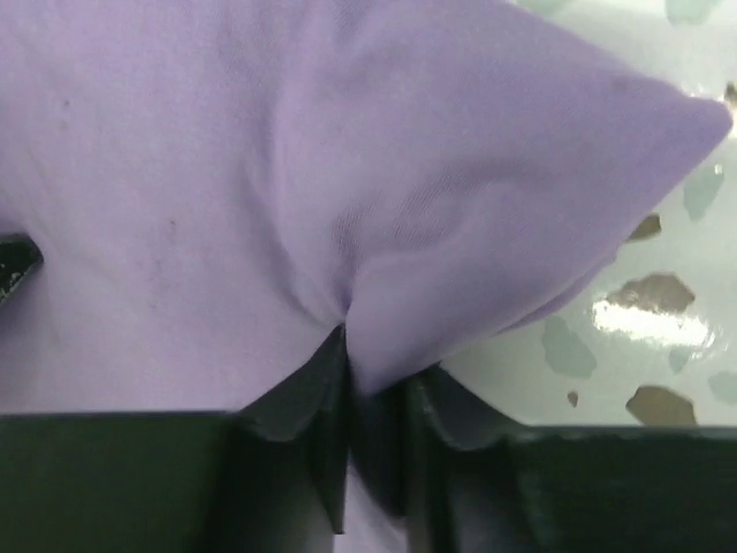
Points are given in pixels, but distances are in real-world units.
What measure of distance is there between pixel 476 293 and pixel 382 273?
26 mm

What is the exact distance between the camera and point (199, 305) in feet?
0.521

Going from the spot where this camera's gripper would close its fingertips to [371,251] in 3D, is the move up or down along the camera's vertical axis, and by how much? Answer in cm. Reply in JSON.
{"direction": "up", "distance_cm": 2.7}

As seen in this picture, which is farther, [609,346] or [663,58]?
[609,346]

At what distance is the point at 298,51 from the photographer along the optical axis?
12.6 cm

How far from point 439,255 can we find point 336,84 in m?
0.056

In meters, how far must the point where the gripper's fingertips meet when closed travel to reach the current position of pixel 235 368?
0.053

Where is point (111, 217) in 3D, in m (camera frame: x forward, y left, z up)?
(0.157, 0.093, 0.023)

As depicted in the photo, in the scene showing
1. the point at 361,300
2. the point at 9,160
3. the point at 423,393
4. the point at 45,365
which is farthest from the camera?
the point at 45,365

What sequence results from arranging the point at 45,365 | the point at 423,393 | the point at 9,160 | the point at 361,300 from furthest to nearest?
1. the point at 45,365
2. the point at 9,160
3. the point at 361,300
4. the point at 423,393

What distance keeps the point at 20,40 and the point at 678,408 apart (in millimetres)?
238

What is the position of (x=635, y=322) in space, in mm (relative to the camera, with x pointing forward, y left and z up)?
(128, -73, -11)

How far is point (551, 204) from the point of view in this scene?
11.6 centimetres

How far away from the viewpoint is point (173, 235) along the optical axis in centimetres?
15.4

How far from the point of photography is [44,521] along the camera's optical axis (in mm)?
29

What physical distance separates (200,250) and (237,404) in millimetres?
58

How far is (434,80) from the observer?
0.118 meters

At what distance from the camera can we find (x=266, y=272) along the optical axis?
0.489 ft

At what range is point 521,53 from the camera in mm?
111

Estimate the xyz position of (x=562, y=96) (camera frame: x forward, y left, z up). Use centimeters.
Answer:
(11.1, -4.5, 4.6)

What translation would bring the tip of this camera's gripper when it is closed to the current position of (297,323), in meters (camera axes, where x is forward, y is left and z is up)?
(0.002, 0.025, 0.005)

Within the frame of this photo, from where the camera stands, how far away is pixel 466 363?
0.149 metres

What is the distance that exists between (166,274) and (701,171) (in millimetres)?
163

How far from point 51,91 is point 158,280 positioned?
73 millimetres

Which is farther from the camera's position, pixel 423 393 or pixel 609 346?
pixel 609 346

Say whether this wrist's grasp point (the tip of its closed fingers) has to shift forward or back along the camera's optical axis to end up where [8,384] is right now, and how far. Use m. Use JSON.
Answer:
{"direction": "forward", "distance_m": 0.044}

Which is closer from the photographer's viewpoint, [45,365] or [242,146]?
[242,146]
